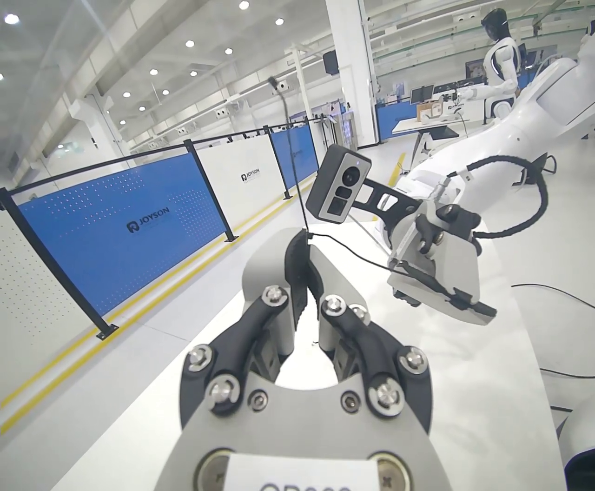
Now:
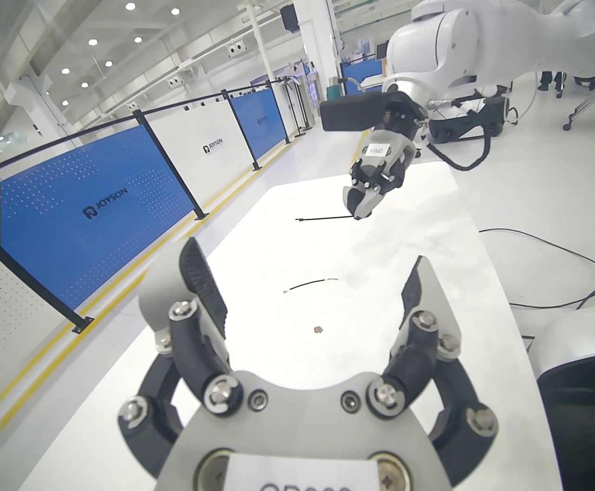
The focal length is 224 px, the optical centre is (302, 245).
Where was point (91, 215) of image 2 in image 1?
[133, 229]
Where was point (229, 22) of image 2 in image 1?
[276, 63]
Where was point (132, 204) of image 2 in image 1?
[170, 222]
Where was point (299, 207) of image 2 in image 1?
[333, 253]
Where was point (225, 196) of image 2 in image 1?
[255, 221]
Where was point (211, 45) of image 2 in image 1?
[257, 83]
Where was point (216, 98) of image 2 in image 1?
[258, 132]
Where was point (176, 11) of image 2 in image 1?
[230, 51]
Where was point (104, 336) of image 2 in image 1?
[125, 346]
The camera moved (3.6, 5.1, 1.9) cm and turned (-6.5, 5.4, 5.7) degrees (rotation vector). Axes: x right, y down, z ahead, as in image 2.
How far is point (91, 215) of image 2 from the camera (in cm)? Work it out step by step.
In image 1: (133, 229)
Lens distortion: too large to triangulate
Depth by eye ≈ 163.8 cm
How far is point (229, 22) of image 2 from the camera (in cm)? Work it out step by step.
In image 1: (276, 63)
Lens distortion: too large to triangulate
Depth by eye ≈ 435.4 cm
